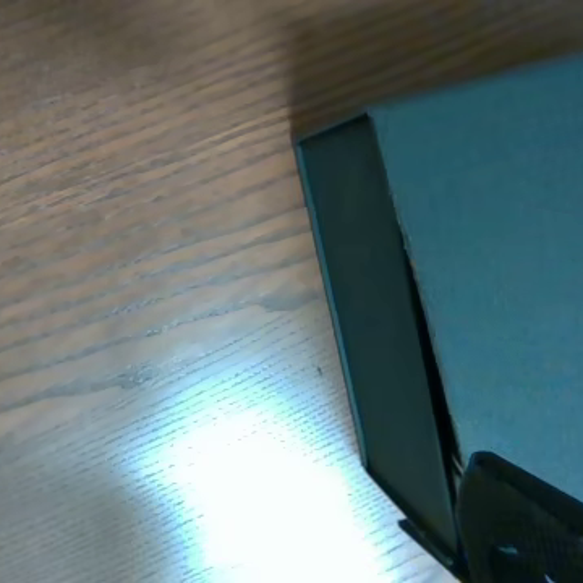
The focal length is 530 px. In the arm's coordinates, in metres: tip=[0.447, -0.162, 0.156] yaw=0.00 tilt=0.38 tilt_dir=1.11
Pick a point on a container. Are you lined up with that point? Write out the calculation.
Container: at (548, 258)
Spot straight below the gripper: (151, 323)
Gap right in the image: about 0.134 m
Gap up in the image: about 0.037 m
Image right, in the arm's axes = (cos(yaw), sin(yaw)) = (cos(0.00), sin(0.00)) = (1.000, 0.000)
Image up, in the arm's axes = (-sin(yaw), cos(yaw)) = (0.000, 1.000)
Move = gap right * image right + gap up * image up = 0.134 * (1.000, 0.000) + 0.037 * (0.000, 1.000) = (0.134, 0.037) m
New position = tip + move = (0.447, -0.162) + (0.134, 0.037) = (0.581, -0.125) m
Length of the move = sqrt(0.134^2 + 0.037^2) = 0.139 m
Lined up (within 0.02 m)? 0.139 >= 0.02, so no
